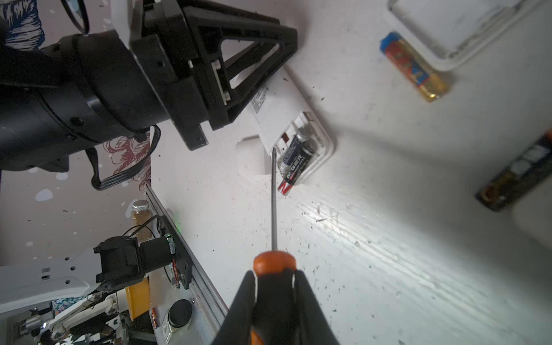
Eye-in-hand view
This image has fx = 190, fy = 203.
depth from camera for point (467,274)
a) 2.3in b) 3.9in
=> b
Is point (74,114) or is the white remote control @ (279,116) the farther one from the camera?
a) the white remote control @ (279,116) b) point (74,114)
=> a
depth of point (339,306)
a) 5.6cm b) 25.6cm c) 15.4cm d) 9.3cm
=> c
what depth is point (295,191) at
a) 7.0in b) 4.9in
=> a
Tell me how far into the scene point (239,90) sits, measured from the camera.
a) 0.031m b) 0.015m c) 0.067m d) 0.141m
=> d
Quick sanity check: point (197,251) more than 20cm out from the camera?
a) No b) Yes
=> b
